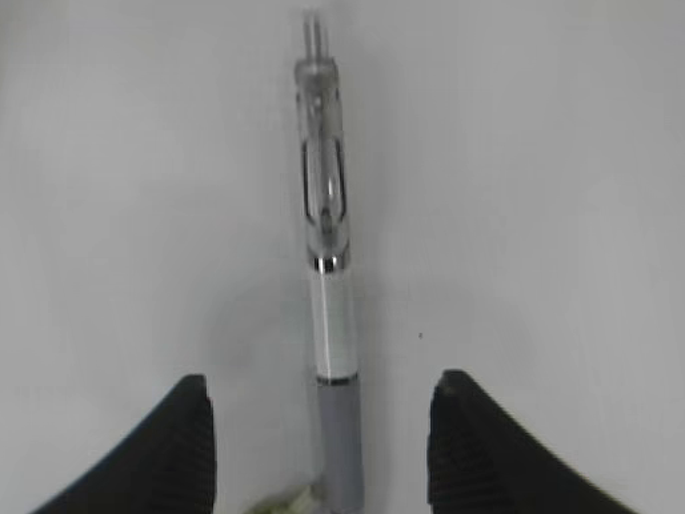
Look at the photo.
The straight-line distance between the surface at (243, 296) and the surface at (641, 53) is 124 mm.
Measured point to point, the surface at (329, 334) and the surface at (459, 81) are 76 mm apart.
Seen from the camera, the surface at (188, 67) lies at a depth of 170 mm.
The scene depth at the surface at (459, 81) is 174 mm.
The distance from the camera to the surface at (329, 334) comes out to 177 mm.
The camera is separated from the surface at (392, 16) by 170 mm.
